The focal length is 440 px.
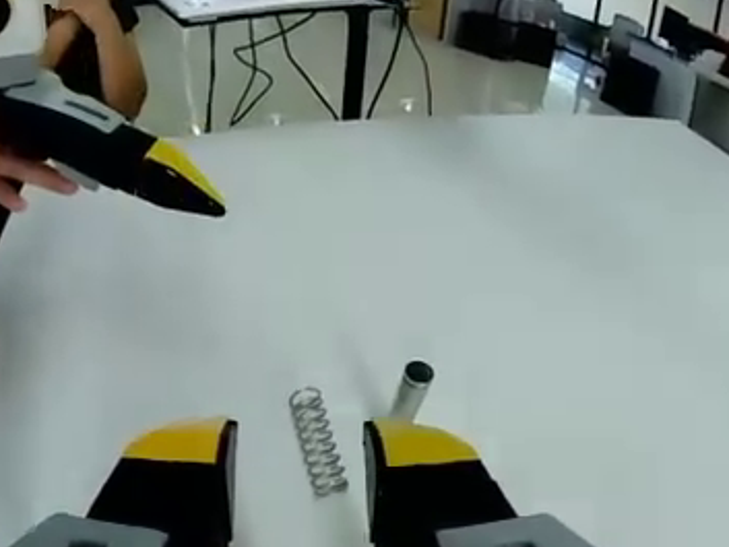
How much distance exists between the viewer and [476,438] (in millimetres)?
208

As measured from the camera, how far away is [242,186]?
1.217ft

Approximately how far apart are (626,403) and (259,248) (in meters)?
0.27

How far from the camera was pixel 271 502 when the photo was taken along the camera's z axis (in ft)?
0.55

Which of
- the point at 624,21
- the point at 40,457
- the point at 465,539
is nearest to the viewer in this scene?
the point at 465,539

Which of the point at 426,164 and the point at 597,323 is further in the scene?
the point at 426,164

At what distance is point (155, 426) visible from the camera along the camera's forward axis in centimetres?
18.5

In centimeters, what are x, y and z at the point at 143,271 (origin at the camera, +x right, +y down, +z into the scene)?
(-14.8, 0.0, 26.9)

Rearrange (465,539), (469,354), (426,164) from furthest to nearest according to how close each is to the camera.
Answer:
(426,164) > (469,354) > (465,539)

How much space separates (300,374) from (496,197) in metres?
0.28

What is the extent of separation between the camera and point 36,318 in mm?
219

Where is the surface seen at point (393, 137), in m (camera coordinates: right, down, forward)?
(0.037, -0.157, 0.495)

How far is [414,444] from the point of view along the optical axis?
95 millimetres

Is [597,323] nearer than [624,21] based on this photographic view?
Yes

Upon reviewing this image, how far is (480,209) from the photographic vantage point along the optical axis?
1.277 ft

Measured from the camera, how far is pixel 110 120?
171 millimetres

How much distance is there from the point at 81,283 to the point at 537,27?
5078mm

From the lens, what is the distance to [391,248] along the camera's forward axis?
12.86 inches

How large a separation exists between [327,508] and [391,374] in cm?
8.5

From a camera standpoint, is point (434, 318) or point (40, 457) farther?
point (434, 318)

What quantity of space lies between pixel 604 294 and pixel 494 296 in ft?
0.34

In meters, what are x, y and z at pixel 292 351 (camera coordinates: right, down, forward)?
(-0.039, 0.044, 0.238)

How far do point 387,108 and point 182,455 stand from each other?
8.969 feet
